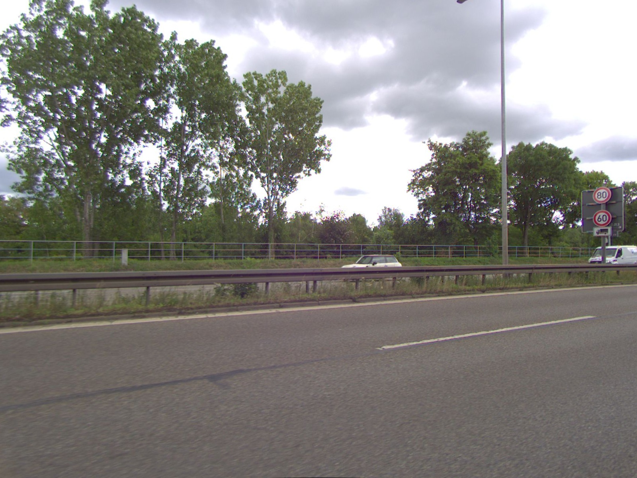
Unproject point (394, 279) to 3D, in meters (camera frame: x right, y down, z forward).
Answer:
(2.22, 1.13, 11.35)

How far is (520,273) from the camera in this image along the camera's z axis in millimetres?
16269

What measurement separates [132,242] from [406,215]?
29956 millimetres

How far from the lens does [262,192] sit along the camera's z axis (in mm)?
32208

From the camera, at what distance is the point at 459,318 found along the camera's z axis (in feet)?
25.2

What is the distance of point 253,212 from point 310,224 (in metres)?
6.59

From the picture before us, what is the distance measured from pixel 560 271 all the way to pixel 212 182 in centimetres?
2879

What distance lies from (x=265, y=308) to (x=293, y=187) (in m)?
26.4

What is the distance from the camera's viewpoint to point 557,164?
42.9 m

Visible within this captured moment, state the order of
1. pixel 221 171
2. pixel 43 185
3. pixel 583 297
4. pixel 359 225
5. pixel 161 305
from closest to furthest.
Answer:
1. pixel 161 305
2. pixel 583 297
3. pixel 43 185
4. pixel 221 171
5. pixel 359 225

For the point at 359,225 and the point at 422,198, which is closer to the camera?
the point at 359,225

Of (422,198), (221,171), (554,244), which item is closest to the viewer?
(221,171)

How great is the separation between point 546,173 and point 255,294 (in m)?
45.6

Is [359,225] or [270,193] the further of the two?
[359,225]

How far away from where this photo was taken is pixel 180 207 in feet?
96.3

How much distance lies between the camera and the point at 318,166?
107 ft

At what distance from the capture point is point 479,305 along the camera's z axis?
362 inches

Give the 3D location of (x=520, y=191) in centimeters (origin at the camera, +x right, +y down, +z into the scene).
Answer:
(2567, -574, 4952)

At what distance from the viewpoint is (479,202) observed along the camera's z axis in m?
45.2

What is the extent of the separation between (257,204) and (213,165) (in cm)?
559

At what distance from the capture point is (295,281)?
394 inches

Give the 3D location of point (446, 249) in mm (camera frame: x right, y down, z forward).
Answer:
(13940, 1069, 42539)

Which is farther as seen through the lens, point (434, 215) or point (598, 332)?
point (434, 215)
